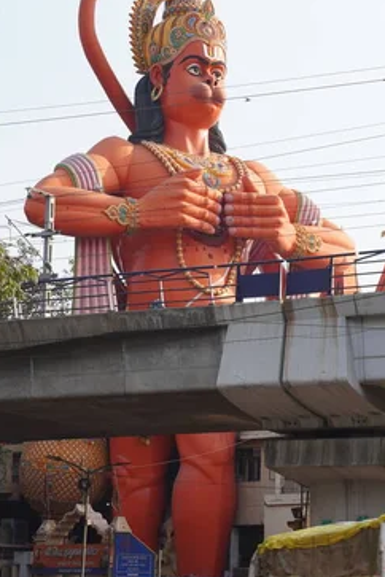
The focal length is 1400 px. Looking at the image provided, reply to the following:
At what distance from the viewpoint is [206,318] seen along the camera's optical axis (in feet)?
88.1

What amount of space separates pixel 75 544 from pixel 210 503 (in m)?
8.21

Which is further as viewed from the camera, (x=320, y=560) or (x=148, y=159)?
(x=148, y=159)

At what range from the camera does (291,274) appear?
27284 mm

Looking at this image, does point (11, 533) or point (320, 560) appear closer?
point (320, 560)

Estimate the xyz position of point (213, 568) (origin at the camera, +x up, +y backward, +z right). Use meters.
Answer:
(-9.19, -45.99, 0.71)

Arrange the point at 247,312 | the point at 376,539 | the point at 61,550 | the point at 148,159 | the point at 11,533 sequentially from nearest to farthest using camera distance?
the point at 376,539 → the point at 247,312 → the point at 148,159 → the point at 61,550 → the point at 11,533

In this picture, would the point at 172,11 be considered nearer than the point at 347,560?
No

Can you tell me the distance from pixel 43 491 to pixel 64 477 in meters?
1.06

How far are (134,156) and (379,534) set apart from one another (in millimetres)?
30991

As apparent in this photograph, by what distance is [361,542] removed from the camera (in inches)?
499

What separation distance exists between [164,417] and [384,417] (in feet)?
21.2

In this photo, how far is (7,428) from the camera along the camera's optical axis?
34.2 metres

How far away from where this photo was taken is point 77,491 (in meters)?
52.6

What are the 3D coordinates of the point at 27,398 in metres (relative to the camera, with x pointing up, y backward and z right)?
(-2.26, -28.95, -3.39)

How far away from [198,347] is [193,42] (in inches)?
693

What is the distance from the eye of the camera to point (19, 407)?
98.6 feet

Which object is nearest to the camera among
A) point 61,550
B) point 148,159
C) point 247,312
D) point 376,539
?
point 376,539

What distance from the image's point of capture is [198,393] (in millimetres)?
27532

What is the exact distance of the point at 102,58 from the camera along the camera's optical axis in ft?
150

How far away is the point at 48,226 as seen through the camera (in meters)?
38.8

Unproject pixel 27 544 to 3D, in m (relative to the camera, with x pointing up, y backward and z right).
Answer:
(-10.99, -60.35, -7.06)

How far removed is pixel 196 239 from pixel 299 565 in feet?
93.6
